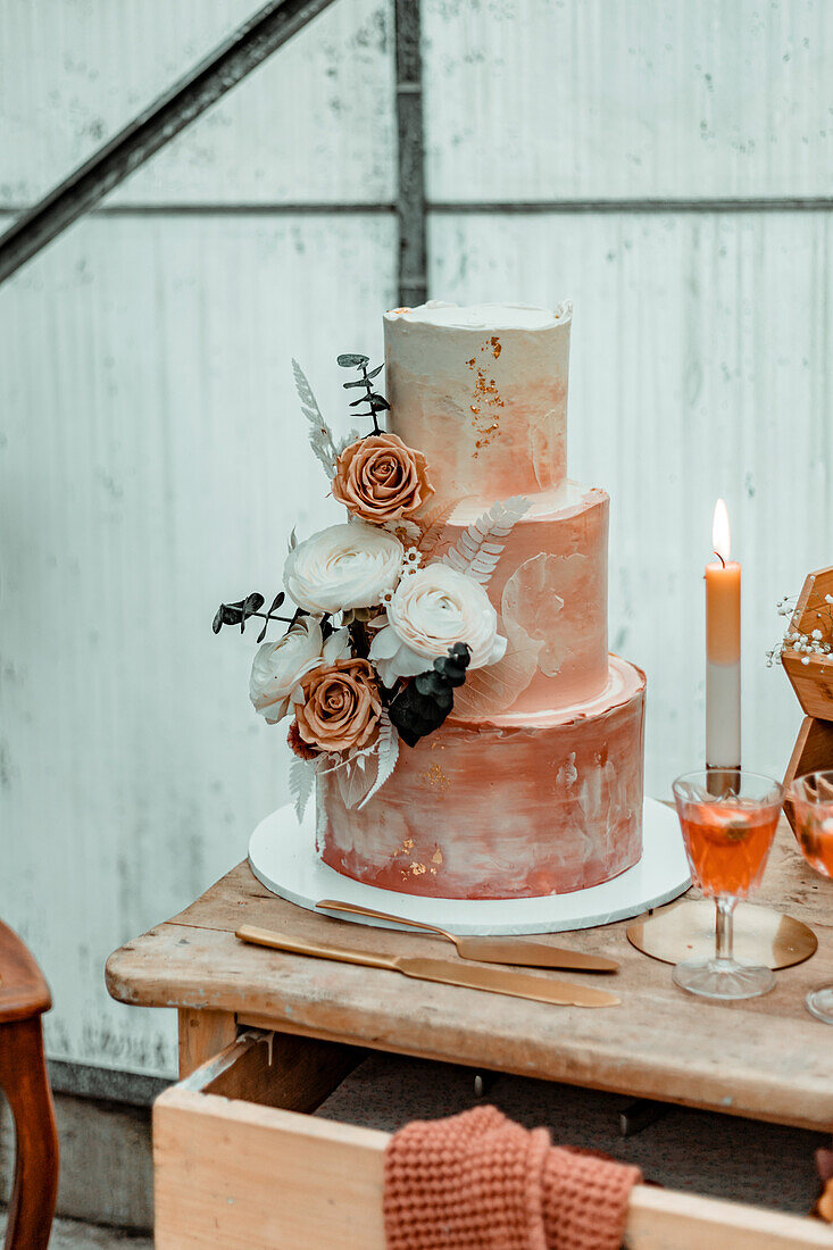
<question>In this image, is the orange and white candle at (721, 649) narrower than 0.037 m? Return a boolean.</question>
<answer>True</answer>
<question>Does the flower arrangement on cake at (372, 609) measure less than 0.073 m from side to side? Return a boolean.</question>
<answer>False</answer>
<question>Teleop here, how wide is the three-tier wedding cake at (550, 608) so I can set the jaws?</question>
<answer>About 0.20 m</answer>
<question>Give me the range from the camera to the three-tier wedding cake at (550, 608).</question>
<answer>About 1.30 m</answer>
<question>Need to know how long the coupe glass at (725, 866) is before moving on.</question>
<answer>About 0.14 m</answer>
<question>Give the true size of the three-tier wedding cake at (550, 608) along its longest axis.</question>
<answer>About 0.38 m</answer>
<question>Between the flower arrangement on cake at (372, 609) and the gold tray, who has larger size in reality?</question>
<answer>The flower arrangement on cake</answer>
